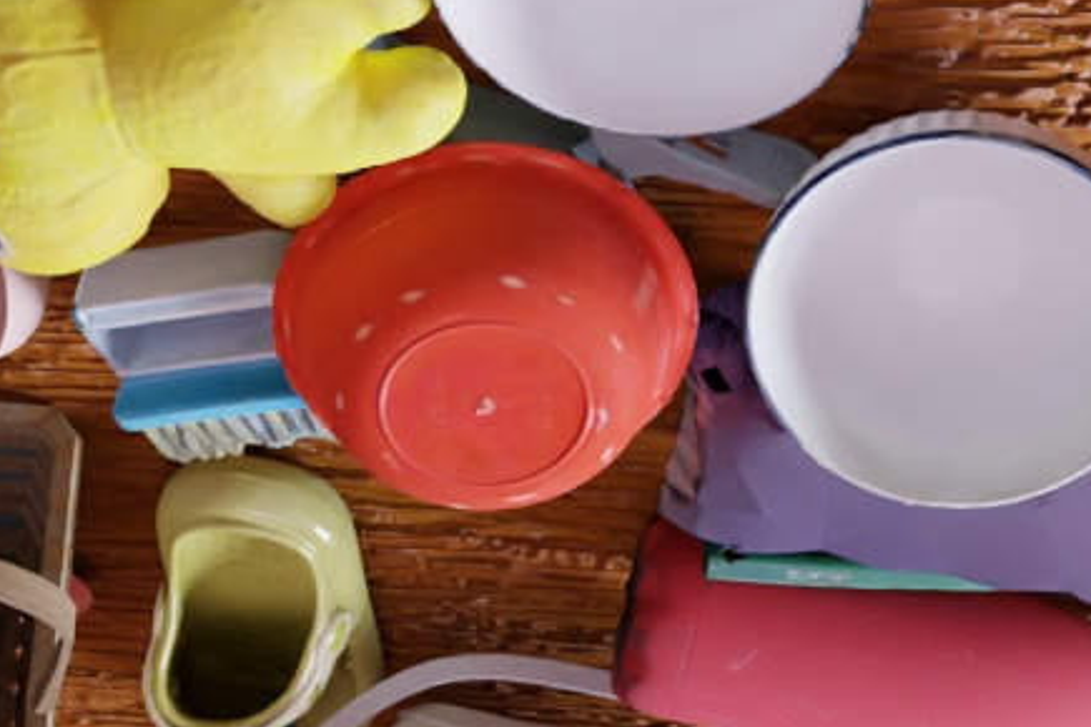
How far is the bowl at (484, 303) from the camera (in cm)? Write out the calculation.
Endpoints: (272, 324), (696, 324)
Real size ~ 12.7 cm
Size in the image = 696 - 272 = 424 px
Focal length ~ 2300 px
Depth = focal length * real size / size in the image = 2300 * 12.7 / 424 = 68.9 cm
